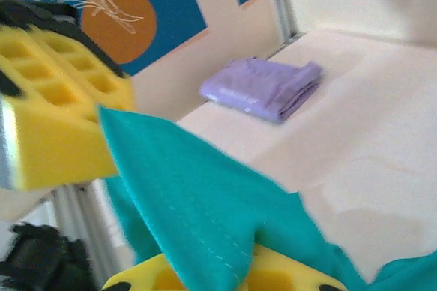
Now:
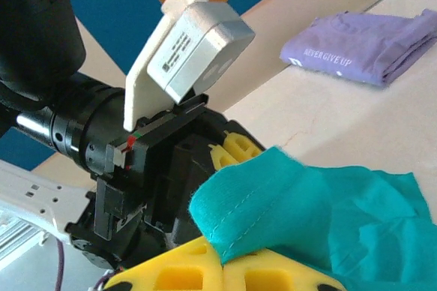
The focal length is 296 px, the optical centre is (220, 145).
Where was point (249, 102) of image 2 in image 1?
hidden
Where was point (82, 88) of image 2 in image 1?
moved
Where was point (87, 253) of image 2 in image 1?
[5, 288]
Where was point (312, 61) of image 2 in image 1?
[226, 98]
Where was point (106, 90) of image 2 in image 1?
moved
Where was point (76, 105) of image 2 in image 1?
moved
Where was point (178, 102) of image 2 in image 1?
moved
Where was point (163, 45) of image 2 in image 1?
moved
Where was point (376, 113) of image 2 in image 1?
[275, 144]
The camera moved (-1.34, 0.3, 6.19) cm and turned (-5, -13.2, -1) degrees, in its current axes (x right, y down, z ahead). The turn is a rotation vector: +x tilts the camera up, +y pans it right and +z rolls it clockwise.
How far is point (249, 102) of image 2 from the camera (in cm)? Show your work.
Match in image 1: hidden, so can't triangulate
Depth ≈ 63.0 cm
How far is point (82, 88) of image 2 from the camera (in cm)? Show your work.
Match in image 1: it moved, so can't triangulate
Depth ≈ 18.2 cm
